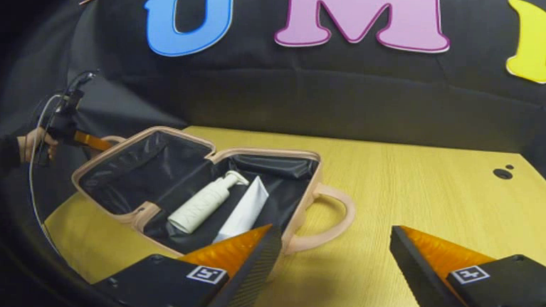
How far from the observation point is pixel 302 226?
32.1 centimetres

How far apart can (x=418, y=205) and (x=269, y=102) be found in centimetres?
46.4

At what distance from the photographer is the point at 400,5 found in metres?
0.274

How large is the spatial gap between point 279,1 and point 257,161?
420 millimetres

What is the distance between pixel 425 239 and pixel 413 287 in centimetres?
3.7

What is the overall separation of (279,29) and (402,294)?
1.969ft

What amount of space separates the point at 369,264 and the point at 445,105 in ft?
1.479

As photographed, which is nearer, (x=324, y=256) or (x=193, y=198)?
(x=324, y=256)

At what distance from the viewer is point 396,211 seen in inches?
12.18

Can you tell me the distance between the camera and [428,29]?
0.927ft

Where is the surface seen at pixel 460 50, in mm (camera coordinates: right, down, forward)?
(385, -274, 273)

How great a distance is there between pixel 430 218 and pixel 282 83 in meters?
0.475

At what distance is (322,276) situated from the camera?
0.227 m

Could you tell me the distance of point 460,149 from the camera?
0.429m

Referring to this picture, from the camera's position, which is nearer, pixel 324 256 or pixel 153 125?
pixel 324 256

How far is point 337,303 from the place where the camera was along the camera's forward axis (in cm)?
18.5

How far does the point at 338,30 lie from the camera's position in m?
0.376

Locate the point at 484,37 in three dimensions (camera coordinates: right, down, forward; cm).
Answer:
(43.7, -31.9, 21.1)

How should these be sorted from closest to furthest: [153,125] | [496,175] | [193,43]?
[496,175]
[193,43]
[153,125]

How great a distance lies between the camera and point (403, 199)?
0.330 m

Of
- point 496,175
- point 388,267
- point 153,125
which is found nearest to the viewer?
point 388,267

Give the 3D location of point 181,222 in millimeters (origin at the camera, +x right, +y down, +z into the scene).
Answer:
(-158, 121, 305)

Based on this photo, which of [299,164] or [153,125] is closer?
[299,164]
